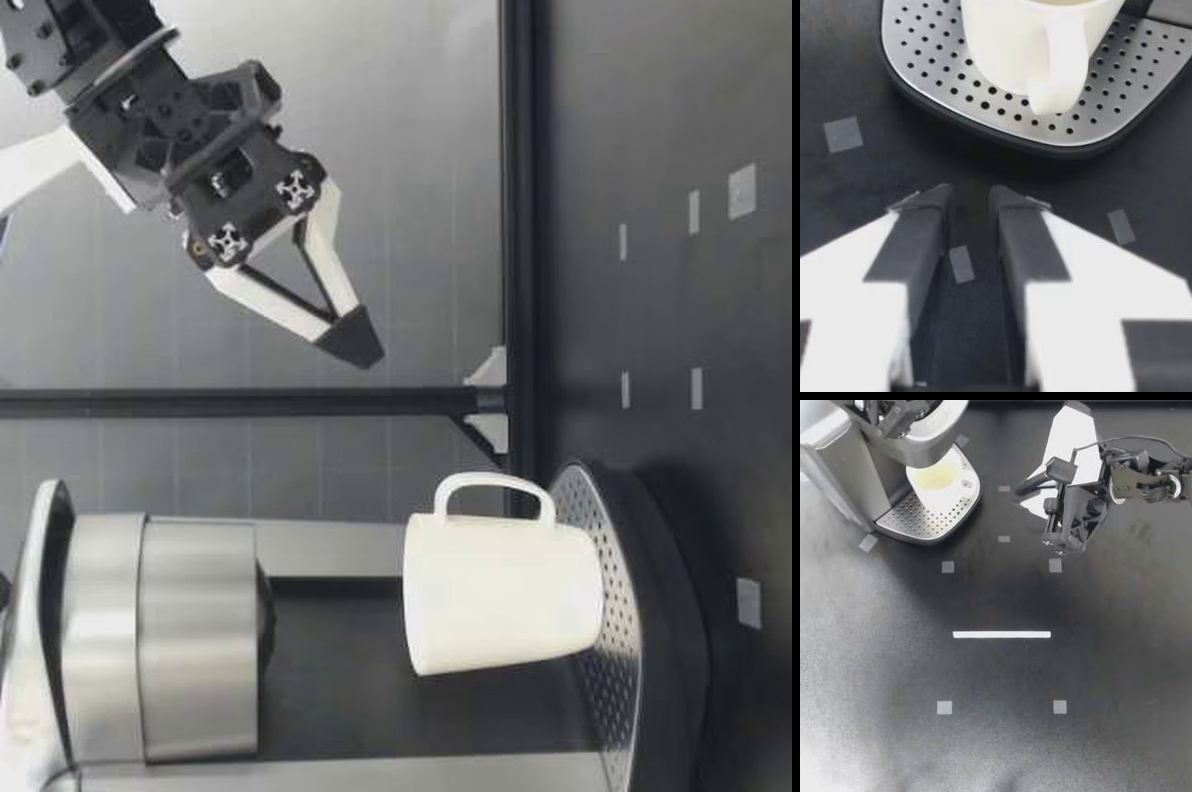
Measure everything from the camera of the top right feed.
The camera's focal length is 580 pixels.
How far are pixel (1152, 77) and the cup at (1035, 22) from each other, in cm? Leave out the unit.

10.7

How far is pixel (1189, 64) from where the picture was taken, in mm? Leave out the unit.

321

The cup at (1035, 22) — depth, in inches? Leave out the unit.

9.1

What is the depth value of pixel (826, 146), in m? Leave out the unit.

0.324

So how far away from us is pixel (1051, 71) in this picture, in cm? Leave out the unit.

23.3

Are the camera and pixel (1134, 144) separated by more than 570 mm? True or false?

False

